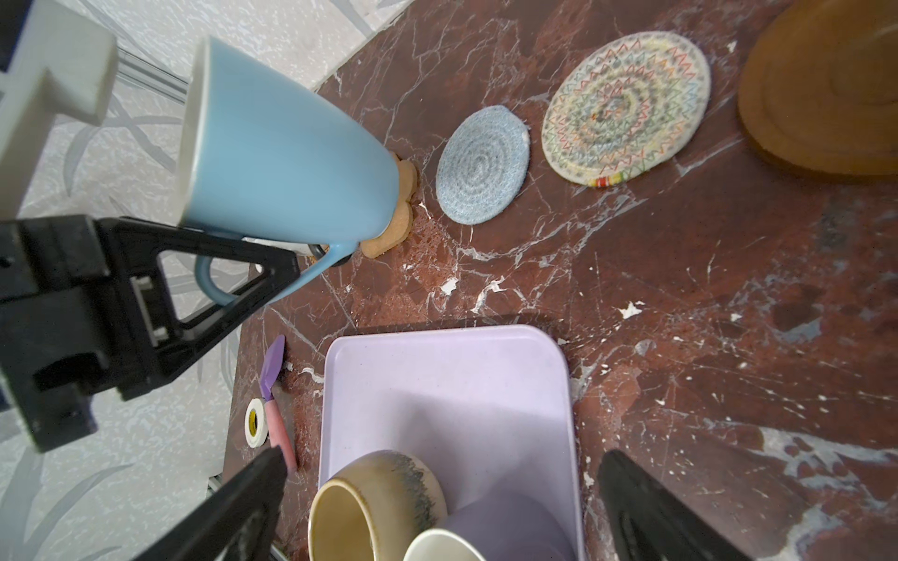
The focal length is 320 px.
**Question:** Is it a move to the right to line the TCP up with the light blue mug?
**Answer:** No

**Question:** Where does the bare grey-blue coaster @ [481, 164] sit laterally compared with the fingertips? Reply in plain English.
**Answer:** Should be 4.6 cm right.

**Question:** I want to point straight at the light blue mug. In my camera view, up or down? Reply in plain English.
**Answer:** Up, in the camera frame.

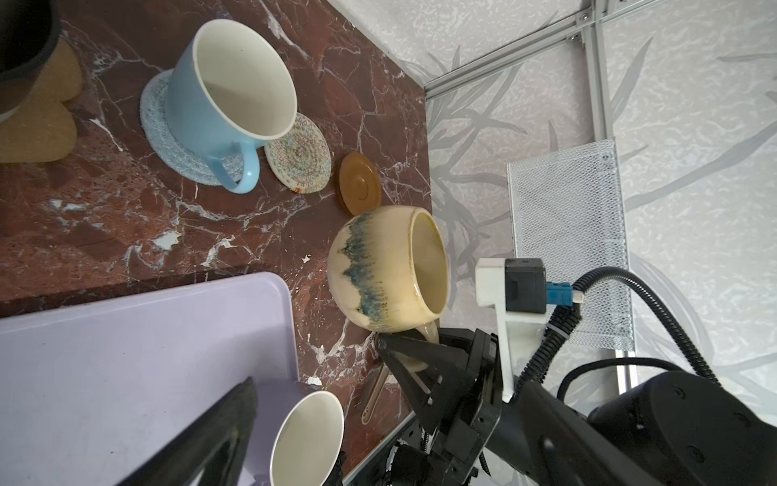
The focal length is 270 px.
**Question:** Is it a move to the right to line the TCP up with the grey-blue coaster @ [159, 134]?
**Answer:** No

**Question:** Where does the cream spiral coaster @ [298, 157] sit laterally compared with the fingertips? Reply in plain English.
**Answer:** Should be 11.7 cm left.

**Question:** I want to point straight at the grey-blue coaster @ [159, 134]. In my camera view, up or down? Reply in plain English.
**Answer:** Up, in the camera frame.

